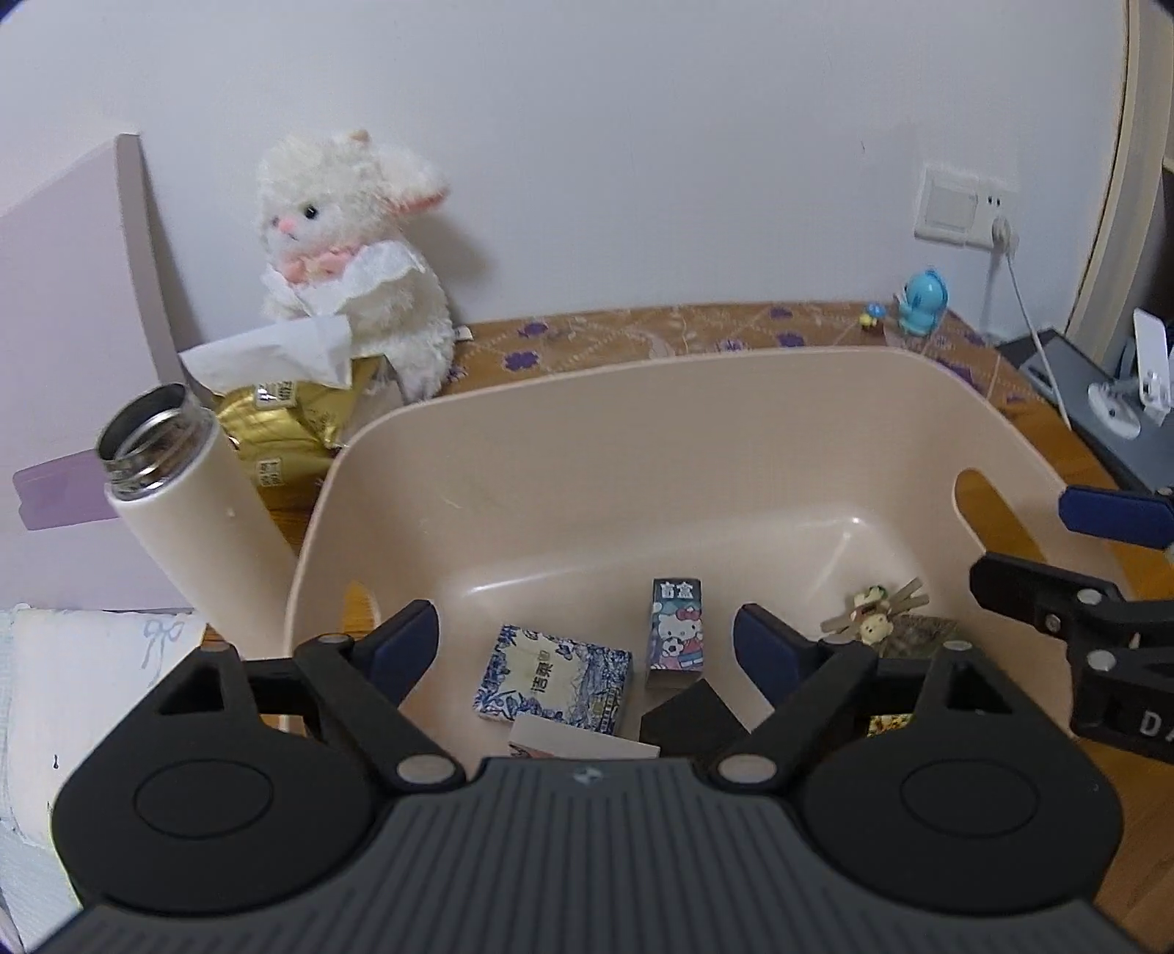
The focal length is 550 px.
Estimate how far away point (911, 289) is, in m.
0.472
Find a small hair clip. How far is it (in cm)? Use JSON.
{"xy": [881, 606], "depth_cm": 25.1}
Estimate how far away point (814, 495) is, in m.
0.298
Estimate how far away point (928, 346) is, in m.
0.476
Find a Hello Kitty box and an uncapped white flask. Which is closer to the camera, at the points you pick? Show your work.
Hello Kitty box: at (677, 624), depth ≈ 24.5 cm
Uncapped white flask: at (195, 507), depth ≈ 18.2 cm
Compare the depths: 18.2 < 24.5
Closer to the camera: uncapped white flask
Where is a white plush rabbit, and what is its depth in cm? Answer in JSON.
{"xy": [353, 257], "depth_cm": 34.1}
